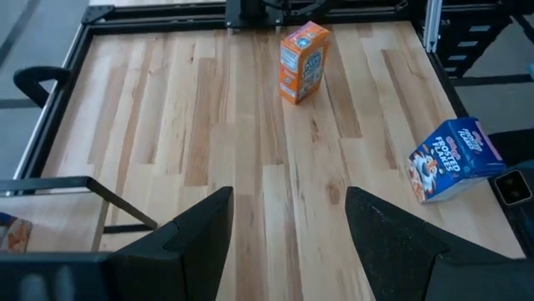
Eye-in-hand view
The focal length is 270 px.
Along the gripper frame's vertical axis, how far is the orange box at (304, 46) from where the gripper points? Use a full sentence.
In the gripper frame, the vertical correction needed to align with the orange box at (304, 46) is 0.067m up.
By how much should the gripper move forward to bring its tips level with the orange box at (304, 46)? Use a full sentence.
The approach depth from the fingertips to the orange box at (304, 46) is about 0.340m.
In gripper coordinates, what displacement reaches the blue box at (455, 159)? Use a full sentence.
In the gripper frame, the offset from the fingertips to the blue box at (455, 159) is 0.220m to the right, 0.065m down and 0.213m forward.
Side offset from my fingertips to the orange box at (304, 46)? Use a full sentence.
Centering the tool tip on the orange box at (304, 46) calls for a sideways translation of 0.043m to the right.
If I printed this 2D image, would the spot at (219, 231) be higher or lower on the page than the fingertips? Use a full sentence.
In the 2D image, the spot at (219, 231) appears lower than the fingertips.
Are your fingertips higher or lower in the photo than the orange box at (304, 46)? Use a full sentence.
The fingertips are lower in the photo.
